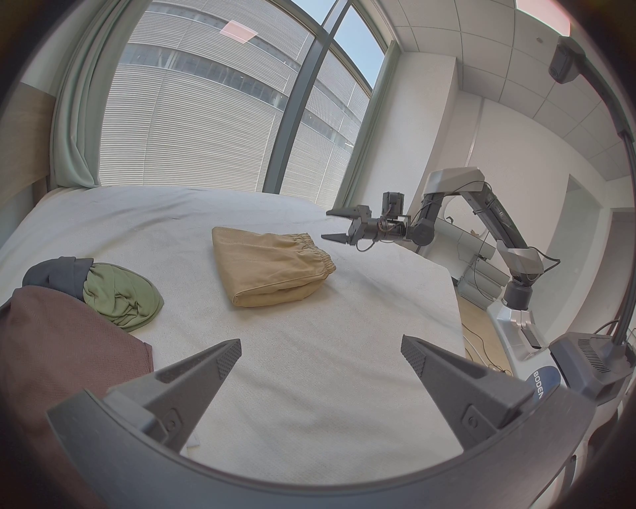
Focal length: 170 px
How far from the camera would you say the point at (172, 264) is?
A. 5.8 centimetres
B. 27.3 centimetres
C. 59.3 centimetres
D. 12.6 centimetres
B

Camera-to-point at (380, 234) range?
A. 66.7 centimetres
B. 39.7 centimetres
B

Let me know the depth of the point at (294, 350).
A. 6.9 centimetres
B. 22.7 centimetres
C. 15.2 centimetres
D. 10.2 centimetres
B

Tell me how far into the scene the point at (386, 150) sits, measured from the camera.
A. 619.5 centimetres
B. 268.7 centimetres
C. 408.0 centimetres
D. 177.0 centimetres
D

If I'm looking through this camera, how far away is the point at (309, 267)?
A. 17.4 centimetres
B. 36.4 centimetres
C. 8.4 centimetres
B

